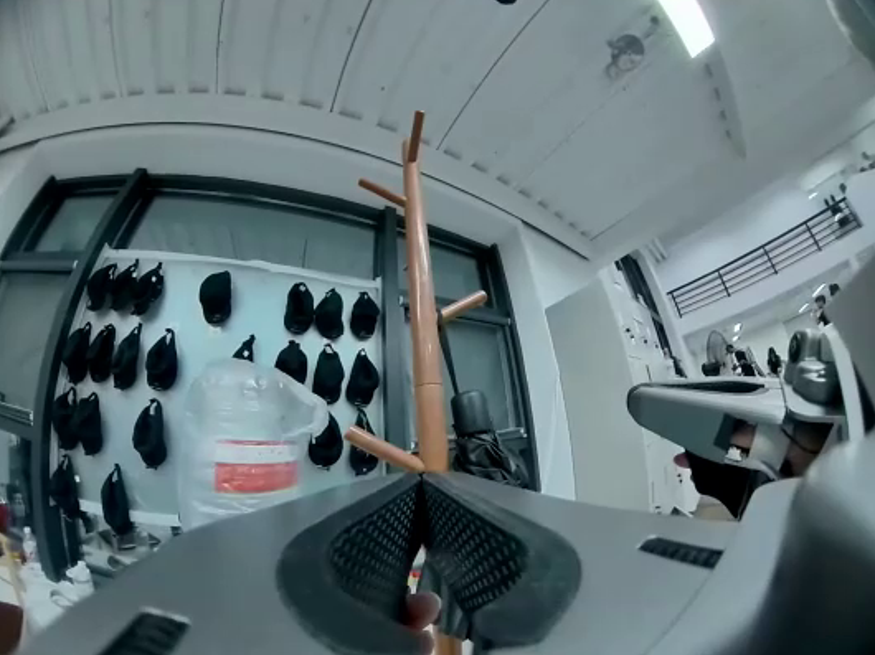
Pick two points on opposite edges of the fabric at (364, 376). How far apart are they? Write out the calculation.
Actual size ≈ 21.4 cm
Edges: (355, 404), (370, 360)
Size in pixels = √((370 - 355)² + (404 - 360)²) = 46 px
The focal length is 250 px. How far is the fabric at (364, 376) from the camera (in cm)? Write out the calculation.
Depth = focal length · actual size / size in pixels = 250 · 21.4 / 46 = 116.3 cm
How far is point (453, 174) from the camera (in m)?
1.448
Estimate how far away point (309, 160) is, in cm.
110.8
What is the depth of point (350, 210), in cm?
144.3
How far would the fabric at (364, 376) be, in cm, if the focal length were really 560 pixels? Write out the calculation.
Depth = focal length · actual size / size in pixels = 560 · 21.4 / 46 = 260.5 cm
